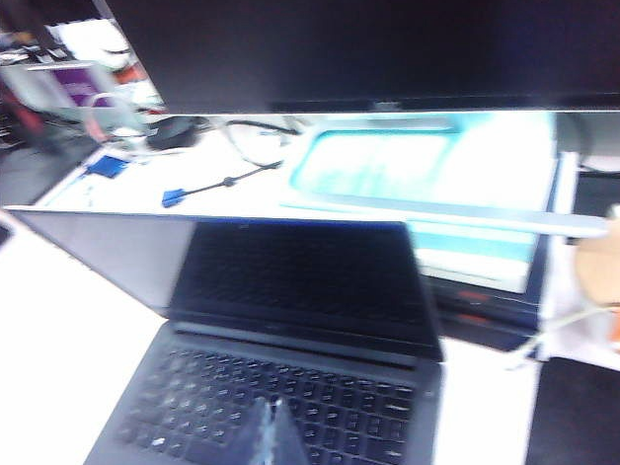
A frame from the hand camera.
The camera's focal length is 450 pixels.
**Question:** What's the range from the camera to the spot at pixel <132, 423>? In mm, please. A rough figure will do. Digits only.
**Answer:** 451

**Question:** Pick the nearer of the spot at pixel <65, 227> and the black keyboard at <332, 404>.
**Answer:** spot at pixel <65, 227>

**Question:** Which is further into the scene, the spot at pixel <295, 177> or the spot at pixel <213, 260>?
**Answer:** spot at pixel <295, 177>

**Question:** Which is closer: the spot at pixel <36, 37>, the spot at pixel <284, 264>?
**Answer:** spot at pixel <284, 264>

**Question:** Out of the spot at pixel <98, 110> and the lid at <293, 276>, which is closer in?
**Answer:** lid at <293, 276>

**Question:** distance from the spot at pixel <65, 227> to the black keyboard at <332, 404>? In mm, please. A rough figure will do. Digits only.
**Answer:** 267

